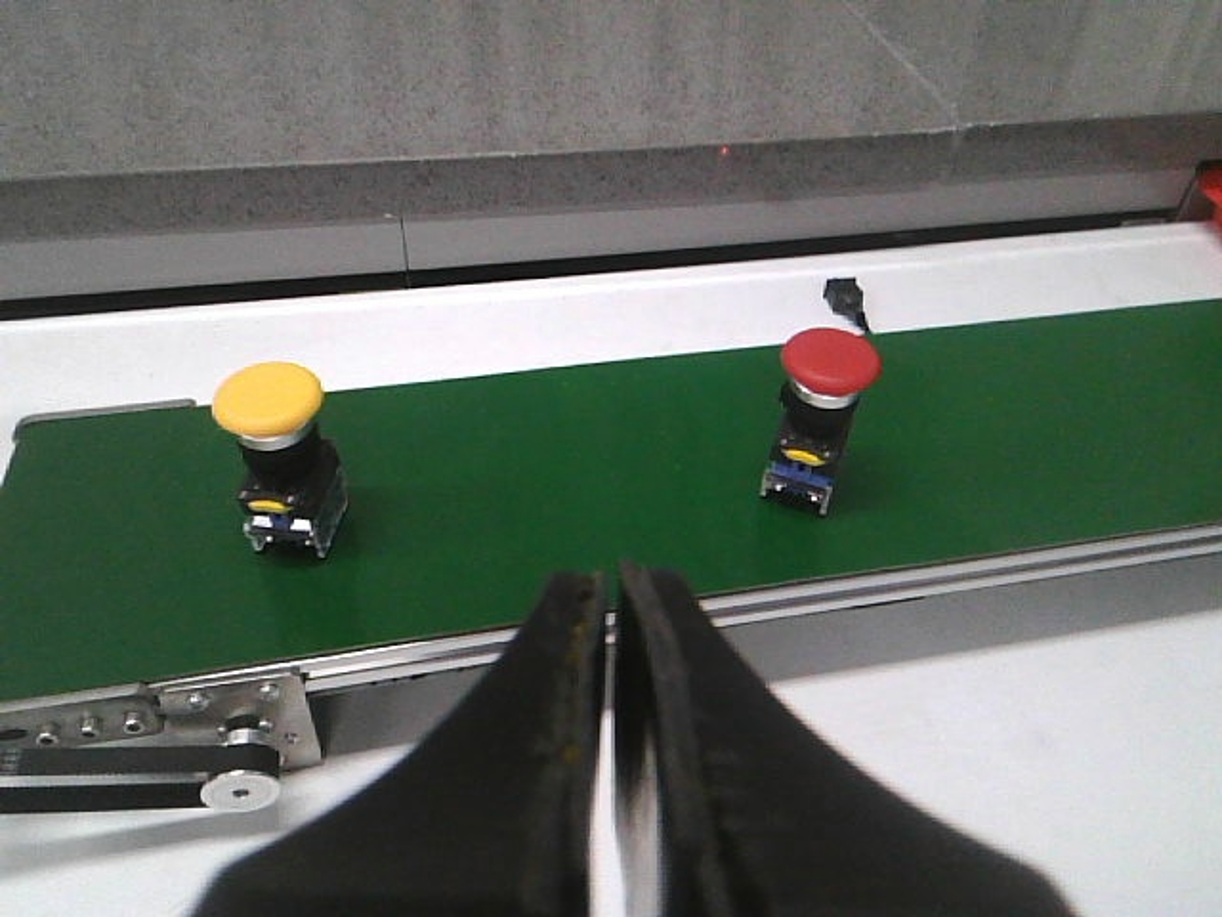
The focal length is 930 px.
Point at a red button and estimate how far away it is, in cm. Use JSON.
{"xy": [829, 362], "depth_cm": 35.9}
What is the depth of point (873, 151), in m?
0.618
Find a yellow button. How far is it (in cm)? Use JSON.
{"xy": [270, 400], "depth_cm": 33.6}
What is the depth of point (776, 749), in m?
0.075
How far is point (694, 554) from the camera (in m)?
0.387
